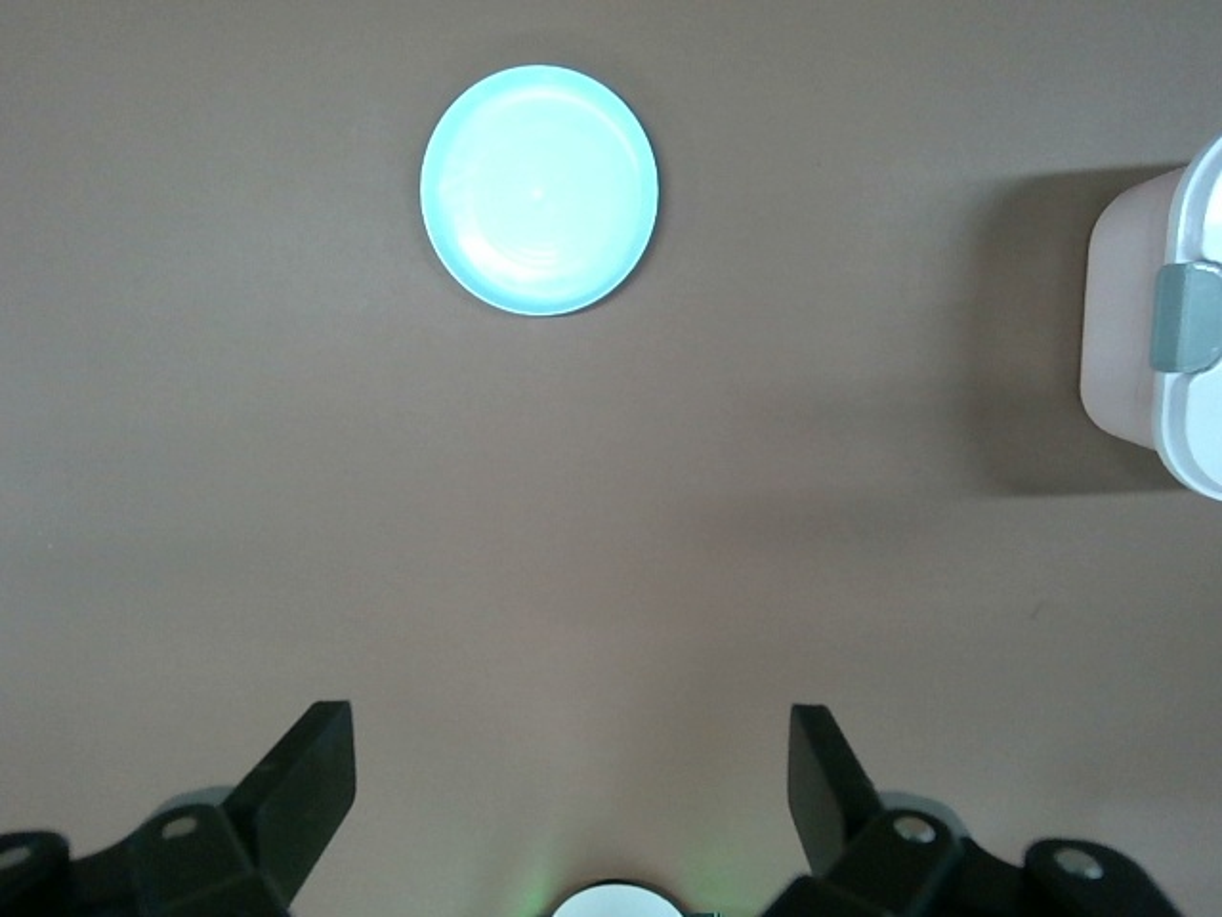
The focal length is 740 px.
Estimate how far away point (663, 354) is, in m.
0.610
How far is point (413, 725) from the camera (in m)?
0.684
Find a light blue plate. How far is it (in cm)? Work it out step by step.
Pixel: (541, 170)
Opposite edges: (539, 65), (539, 314)
Span in pixels = 314 - 65 = 249 px
Real span ≈ 18.5 cm
Distance = focal length × real span / span in pixels = 740 × 18.5 / 249 = 55.0 cm
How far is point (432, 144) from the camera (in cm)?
57.0
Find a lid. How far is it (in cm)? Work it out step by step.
Pixel: (1186, 342)
Opposite edges: (1186, 169), (1186, 484)
Span in pixels = 484 - 169 = 315 px
Real span ≈ 19.2 cm
Distance = focal length × real span / span in pixels = 740 × 19.2 / 315 = 45.1 cm
